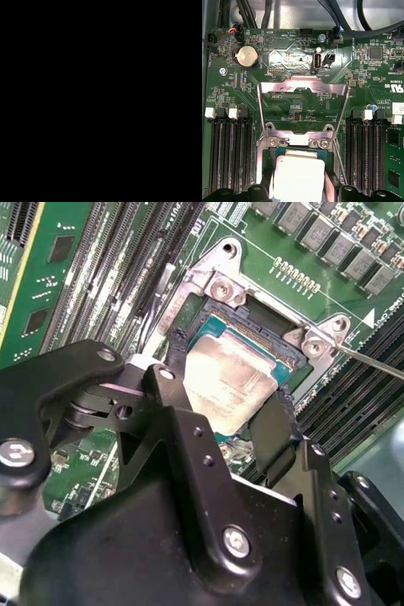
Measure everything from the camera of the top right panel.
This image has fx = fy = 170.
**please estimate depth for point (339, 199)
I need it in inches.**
roughly 3.8 in

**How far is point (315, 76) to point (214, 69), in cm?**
roughly 9.8 cm

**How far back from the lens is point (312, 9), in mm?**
roughly 188 mm

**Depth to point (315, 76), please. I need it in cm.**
roughly 16.4 cm

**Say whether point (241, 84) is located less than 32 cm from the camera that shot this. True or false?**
true

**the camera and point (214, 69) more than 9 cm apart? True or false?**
true

